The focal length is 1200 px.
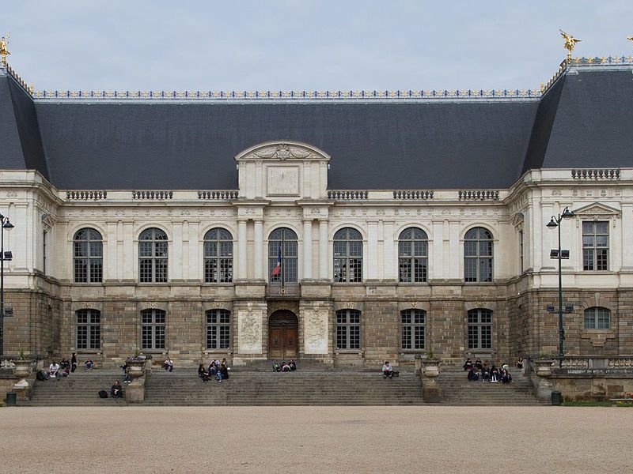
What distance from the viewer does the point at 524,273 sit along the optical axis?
186 feet

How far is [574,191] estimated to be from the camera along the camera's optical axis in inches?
2208

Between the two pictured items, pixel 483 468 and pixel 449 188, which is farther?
pixel 449 188

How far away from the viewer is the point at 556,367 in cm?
4718

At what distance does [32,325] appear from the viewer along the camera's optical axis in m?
54.9

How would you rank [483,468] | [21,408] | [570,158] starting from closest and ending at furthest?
[483,468] → [21,408] → [570,158]

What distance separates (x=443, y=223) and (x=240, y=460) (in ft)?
128

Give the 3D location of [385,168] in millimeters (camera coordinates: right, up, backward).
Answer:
(3580, 3542, -62400)

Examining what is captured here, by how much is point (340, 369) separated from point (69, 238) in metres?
15.2

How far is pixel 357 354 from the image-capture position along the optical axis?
198ft

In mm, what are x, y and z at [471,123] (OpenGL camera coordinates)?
(8295, 6061, -64497)

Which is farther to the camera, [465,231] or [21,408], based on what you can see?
[465,231]

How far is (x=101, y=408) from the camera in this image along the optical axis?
41.4 metres

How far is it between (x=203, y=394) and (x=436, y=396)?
876cm

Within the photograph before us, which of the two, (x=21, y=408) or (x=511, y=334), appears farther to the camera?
(x=511, y=334)

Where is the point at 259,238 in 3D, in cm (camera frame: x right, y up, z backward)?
(-283, -10, -6016)

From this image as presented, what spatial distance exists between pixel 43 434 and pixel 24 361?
17650 millimetres

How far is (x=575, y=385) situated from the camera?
4591 centimetres

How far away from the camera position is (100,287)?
197 ft

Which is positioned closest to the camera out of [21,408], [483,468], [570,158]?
[483,468]

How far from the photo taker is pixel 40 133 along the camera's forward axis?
2485 inches

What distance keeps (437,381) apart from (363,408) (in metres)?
6.26

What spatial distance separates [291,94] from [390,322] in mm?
14093
